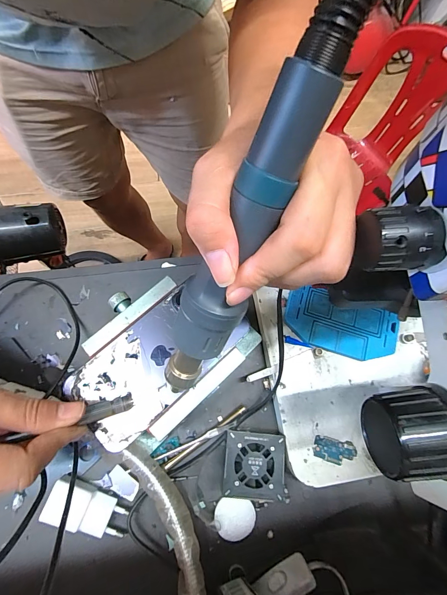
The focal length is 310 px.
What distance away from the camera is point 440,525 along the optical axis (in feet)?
0.967

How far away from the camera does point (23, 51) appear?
38.9cm

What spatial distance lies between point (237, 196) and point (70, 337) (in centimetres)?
27.4

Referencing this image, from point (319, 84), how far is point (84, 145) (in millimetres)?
546

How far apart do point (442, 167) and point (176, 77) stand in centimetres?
44.7

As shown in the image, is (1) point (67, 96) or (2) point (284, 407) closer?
(2) point (284, 407)

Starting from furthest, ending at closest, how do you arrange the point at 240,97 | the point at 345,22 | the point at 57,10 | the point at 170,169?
the point at 170,169 → the point at 57,10 → the point at 240,97 → the point at 345,22

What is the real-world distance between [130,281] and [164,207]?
0.975 m

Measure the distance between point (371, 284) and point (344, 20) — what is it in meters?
0.163

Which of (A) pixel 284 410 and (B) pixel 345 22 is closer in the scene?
(B) pixel 345 22

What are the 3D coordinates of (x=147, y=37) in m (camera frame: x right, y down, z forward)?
(-0.100, -0.343, 0.409)

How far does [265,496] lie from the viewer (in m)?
0.283

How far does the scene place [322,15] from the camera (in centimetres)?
11.7

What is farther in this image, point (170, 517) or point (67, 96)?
point (67, 96)

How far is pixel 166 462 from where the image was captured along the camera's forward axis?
0.994ft

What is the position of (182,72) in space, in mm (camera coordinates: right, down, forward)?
(-60, -332, 457)

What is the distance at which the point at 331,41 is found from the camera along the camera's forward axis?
0.119 meters

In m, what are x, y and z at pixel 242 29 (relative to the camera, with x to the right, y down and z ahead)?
(0.017, -0.241, 0.278)

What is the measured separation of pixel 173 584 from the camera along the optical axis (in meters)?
0.294

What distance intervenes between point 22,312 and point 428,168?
0.388 m

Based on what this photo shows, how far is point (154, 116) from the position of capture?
0.504 m

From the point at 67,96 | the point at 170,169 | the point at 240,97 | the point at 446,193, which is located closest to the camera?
the point at 446,193

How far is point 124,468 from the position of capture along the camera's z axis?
30.2 cm
